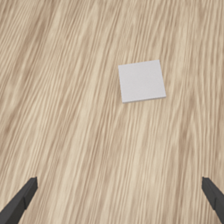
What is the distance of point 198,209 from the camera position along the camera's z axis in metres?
0.325

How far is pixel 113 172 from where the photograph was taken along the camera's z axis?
354 mm

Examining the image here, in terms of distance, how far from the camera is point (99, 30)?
0.447 metres

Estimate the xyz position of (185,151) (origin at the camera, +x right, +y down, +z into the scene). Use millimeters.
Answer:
(92, 49, 353)

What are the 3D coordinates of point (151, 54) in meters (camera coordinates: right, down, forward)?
(0.058, -0.085, 0.417)

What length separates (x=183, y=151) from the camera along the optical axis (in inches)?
13.92

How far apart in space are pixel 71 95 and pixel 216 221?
9.66 inches

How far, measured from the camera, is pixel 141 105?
1.266ft

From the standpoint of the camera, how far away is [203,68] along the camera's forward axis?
39.6cm

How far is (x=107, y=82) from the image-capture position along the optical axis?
0.407 metres

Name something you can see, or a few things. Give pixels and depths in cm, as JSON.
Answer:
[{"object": "tile", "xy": [141, 82], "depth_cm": 39.4}]

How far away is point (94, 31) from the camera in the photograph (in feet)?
1.466
